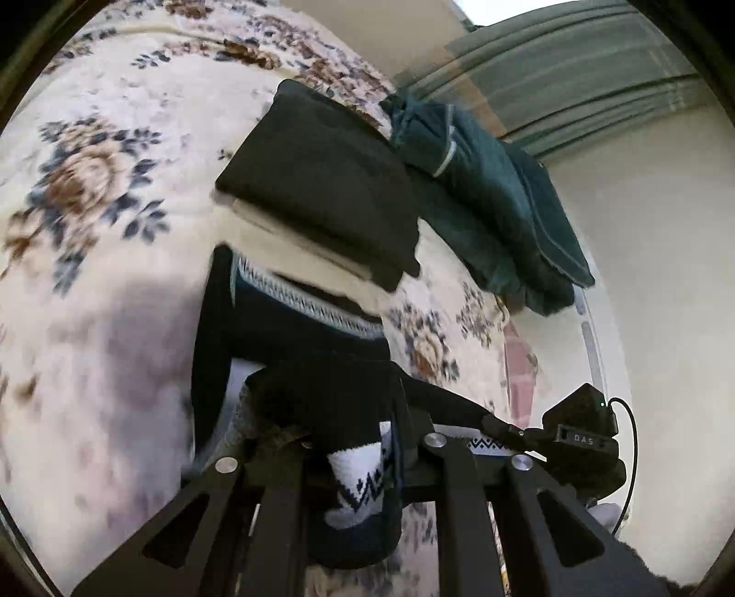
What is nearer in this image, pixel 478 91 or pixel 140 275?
pixel 140 275

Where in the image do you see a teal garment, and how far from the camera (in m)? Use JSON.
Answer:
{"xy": [496, 193], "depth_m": 0.572}

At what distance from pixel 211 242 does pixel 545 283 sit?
2.733 ft

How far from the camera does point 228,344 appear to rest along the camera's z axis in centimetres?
20.4

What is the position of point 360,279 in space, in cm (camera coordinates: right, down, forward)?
(-1.6, -4.1, 40.0)

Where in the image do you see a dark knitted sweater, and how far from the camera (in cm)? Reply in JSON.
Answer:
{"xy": [294, 331], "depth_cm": 25.2}

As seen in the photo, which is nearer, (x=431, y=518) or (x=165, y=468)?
(x=165, y=468)

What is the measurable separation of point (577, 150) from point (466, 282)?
1.269 m

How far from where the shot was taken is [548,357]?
899mm

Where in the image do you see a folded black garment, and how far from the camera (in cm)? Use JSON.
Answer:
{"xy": [322, 193], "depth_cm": 27.9}

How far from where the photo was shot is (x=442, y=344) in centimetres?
52.6

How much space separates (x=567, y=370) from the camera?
2.745 feet

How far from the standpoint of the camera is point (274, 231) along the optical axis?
306 millimetres

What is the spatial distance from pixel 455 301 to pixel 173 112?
24.89 inches

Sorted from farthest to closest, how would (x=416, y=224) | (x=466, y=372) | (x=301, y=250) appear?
1. (x=466, y=372)
2. (x=416, y=224)
3. (x=301, y=250)

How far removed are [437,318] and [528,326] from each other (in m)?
0.661

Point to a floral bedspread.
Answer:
[92, 184]

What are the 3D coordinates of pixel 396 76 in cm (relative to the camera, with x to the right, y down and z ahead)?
(10.9, -103.0, 93.0)

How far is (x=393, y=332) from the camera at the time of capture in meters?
0.425

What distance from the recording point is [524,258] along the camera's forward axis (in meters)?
0.675

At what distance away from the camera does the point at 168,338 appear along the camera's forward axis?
0.611 ft
